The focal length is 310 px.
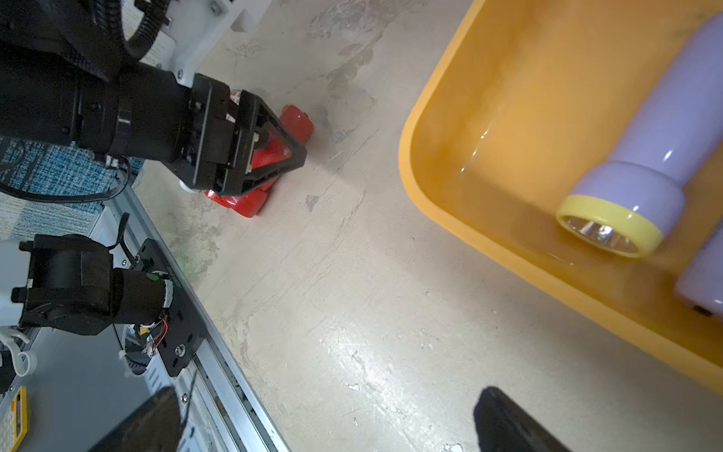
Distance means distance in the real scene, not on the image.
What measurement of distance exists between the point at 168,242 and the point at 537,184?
0.454m

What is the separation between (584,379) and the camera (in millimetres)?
195

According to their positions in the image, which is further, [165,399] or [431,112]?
[431,112]

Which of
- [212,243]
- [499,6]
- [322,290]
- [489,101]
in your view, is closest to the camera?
[499,6]

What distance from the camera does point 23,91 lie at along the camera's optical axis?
0.135 meters

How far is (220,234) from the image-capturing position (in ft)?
1.234

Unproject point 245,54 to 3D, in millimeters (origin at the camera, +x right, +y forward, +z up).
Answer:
(-173, 444, 237)

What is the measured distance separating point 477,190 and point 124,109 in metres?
0.245

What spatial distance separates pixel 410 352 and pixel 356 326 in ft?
0.164

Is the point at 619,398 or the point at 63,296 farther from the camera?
the point at 63,296

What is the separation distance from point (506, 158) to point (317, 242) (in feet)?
0.579

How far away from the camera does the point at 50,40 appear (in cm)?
12.6

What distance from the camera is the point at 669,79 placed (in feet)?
0.632

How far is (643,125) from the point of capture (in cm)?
19.1

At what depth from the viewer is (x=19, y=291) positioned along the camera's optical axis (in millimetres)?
244

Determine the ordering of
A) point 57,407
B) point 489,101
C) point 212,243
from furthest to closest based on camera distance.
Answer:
point 57,407
point 212,243
point 489,101

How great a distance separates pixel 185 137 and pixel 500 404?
0.732 feet

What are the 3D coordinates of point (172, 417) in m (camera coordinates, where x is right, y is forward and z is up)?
(-0.057, 0.084, -0.053)

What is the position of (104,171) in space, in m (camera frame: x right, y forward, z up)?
(-0.500, 0.545, 0.099)

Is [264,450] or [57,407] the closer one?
[264,450]

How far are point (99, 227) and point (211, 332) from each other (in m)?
0.404

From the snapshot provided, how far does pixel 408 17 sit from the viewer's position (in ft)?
1.062

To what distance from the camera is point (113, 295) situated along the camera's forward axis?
0.319 m
